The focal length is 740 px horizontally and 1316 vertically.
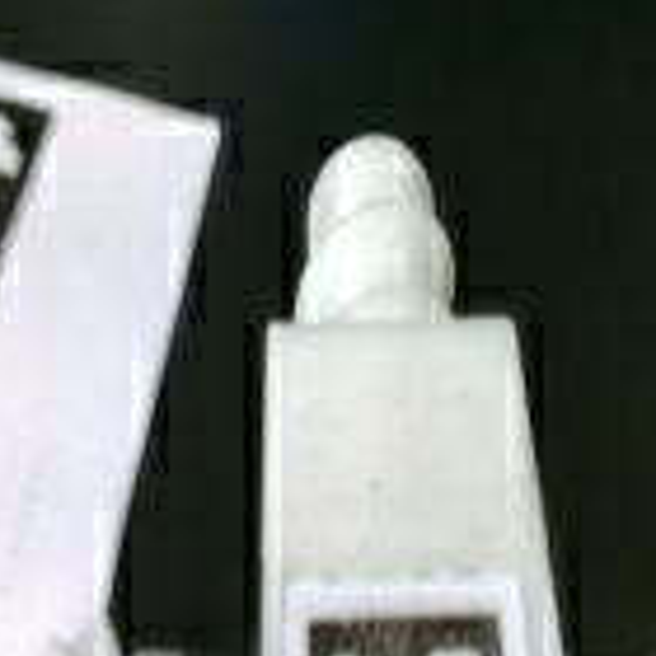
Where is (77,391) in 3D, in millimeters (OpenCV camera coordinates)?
(-61, 9, 183)

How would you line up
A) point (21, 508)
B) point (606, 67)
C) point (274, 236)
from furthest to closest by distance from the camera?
point (606, 67)
point (274, 236)
point (21, 508)

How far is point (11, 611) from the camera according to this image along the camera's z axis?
161mm

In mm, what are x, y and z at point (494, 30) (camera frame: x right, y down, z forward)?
(57, -57, 251)

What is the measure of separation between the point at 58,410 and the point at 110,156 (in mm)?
52

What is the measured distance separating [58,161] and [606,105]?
0.169m

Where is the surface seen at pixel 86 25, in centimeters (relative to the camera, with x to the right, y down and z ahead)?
(-7.7, -5.4, 24.1)

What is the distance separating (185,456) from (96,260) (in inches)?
1.79

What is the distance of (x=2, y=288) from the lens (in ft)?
0.640

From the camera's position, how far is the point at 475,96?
23.6 centimetres

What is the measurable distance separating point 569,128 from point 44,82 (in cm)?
16.2

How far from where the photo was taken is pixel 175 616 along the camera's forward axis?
0.531 feet

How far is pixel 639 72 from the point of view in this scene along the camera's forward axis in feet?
0.800

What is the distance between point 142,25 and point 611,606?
172 millimetres

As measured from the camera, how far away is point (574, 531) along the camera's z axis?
0.173 meters

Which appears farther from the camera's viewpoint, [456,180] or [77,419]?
[456,180]

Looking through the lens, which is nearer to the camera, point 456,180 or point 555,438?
point 555,438

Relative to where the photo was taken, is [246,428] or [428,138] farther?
[428,138]

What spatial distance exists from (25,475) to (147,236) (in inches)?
1.94

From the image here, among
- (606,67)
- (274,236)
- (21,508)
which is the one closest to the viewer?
(21,508)

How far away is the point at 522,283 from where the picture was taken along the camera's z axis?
0.203 m

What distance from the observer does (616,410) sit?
0.613ft

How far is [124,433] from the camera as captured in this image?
17.9cm
